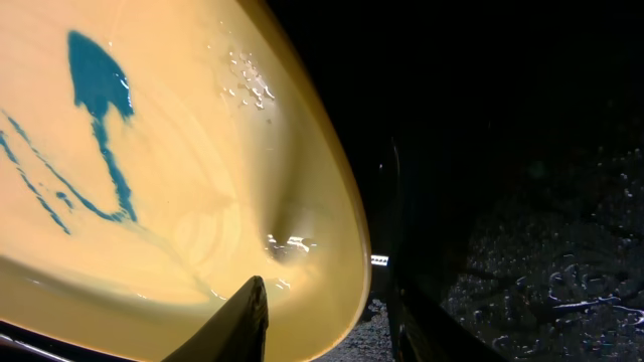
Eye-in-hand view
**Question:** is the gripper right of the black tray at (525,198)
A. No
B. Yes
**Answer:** A

